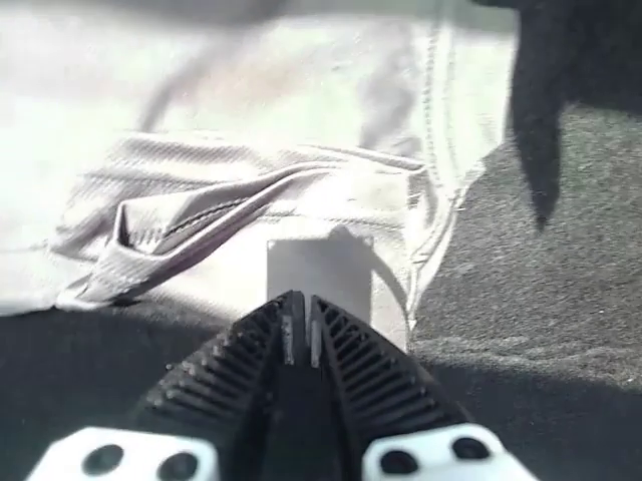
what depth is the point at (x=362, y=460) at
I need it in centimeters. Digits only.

7.4

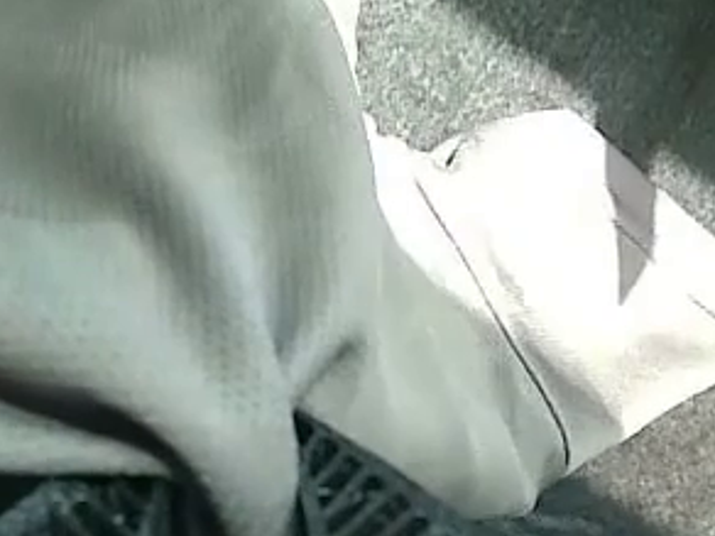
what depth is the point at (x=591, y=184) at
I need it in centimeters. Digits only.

28.6

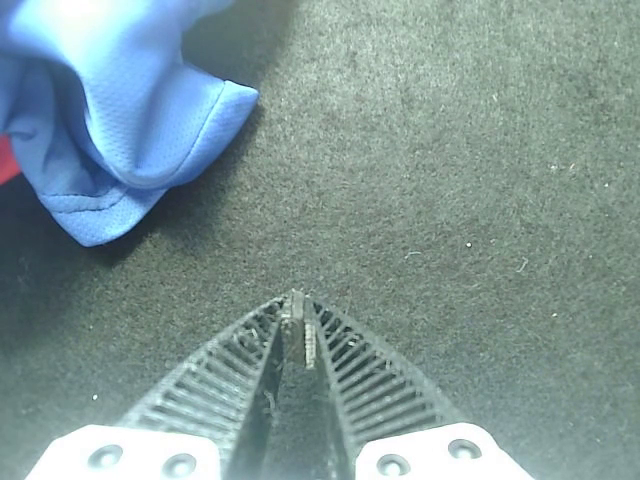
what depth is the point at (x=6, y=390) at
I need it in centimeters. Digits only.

14.2

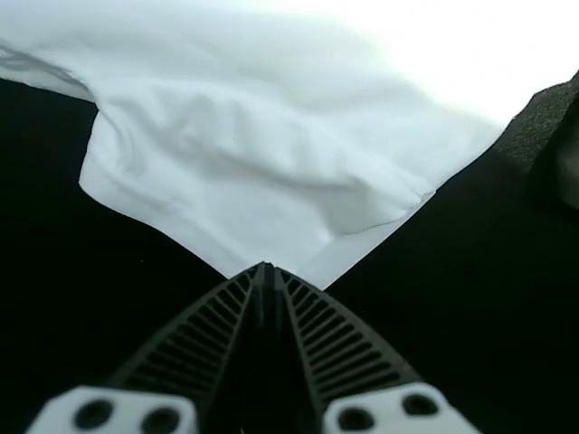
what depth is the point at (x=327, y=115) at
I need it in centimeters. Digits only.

17.9

